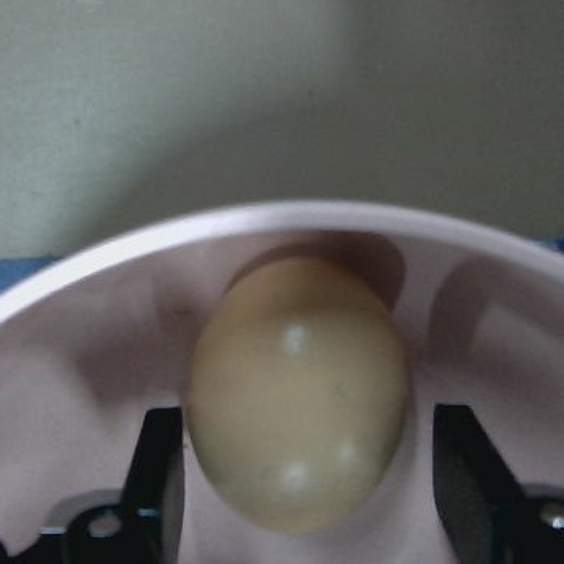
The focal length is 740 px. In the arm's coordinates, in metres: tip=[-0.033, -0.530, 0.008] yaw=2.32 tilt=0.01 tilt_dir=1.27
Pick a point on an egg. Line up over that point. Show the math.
Egg: at (296, 397)
Where the gripper would land: (306, 449)
Gap right in the picture ≈ -0.004 m
Gap up in the picture ≈ 0.020 m
Picture right, in the arm's axes = (cos(yaw), sin(yaw)) = (cos(2.32), sin(2.32)) = (-0.681, 0.732)
Picture up, in the arm's axes = (-sin(yaw), cos(yaw)) = (-0.732, -0.681)
Move = gap right * picture right + gap up * picture up = -0.004 * (-0.681, 0.732) + 0.020 * (-0.732, -0.681) = (-0.012, -0.017) m
New position = tip + move = (-0.033, -0.530) + (-0.012, -0.017) = (-0.045, -0.547) m
Length of the move = sqrt((-0.012)^2 + (-0.017)^2) = 0.021 m
Lined up already (within 0.02 m)? 0.021 >= 0.02, so no
